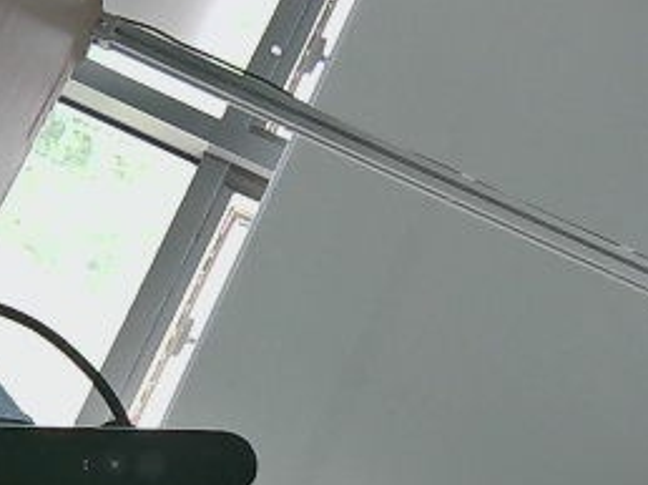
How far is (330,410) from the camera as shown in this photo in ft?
7.994

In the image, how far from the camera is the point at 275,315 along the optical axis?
245.9cm

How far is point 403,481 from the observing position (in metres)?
2.423

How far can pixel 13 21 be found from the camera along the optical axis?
1.139 m

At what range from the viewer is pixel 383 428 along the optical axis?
2438 mm

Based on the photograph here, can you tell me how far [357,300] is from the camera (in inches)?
97.51

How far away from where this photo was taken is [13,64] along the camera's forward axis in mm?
1192
